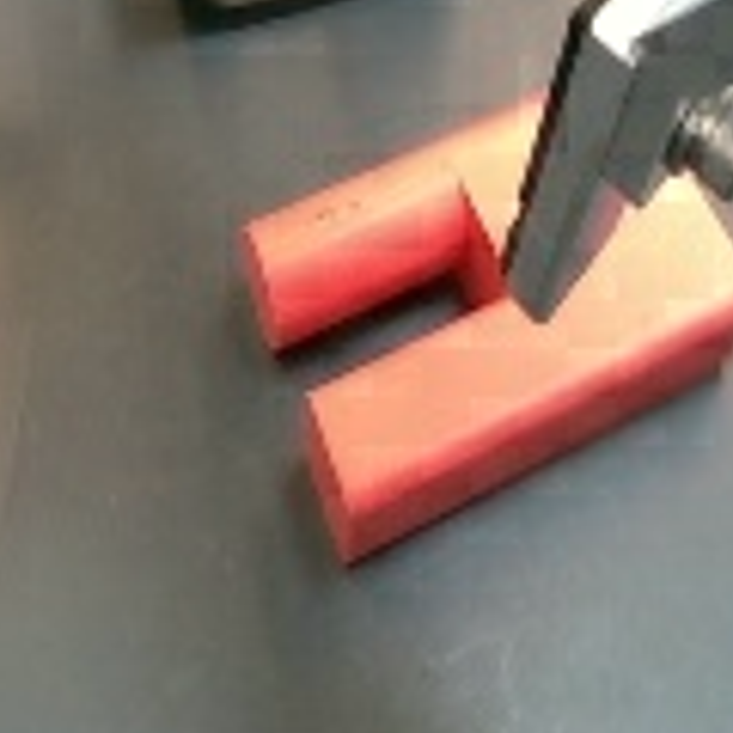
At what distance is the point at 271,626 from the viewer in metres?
0.208

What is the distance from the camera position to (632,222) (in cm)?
22.5

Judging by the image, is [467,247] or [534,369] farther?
[467,247]

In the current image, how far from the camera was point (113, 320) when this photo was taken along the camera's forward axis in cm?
23.4

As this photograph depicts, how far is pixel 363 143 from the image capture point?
0.854ft

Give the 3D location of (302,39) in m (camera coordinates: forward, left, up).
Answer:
(0.274, 0.019, 0.072)

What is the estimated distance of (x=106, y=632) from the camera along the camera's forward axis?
0.205m

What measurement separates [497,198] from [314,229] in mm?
43

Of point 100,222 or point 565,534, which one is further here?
point 100,222

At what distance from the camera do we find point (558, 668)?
0.210 m

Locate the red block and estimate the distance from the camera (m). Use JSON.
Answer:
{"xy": [503, 332], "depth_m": 0.211}

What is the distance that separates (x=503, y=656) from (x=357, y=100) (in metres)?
0.119

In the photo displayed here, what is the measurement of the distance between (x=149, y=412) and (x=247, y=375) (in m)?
0.024

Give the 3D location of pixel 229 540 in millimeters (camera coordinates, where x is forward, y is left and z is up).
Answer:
(215, 31, -29)

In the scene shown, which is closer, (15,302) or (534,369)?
(534,369)

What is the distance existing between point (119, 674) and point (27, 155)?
4.40 inches

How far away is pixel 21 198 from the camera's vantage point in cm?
24.6

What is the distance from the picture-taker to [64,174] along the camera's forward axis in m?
0.250
